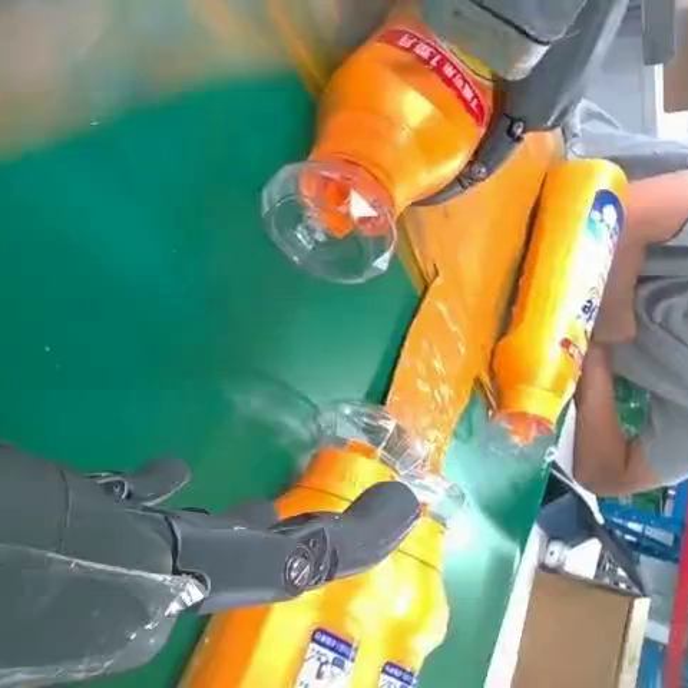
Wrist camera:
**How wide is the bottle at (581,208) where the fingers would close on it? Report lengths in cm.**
My estimate is 7.2 centimeters.

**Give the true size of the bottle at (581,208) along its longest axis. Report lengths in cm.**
I'd put the bottle at (581,208) at 28.5 centimeters.

